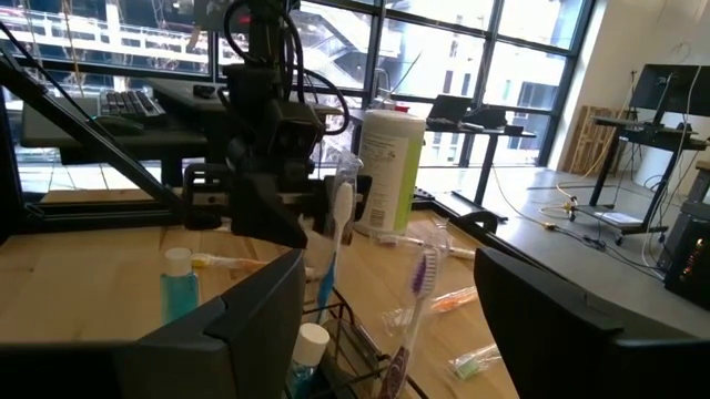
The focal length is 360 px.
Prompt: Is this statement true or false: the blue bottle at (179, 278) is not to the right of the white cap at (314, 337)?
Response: true

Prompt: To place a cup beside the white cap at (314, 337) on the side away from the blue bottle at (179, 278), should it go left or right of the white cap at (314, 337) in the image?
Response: right

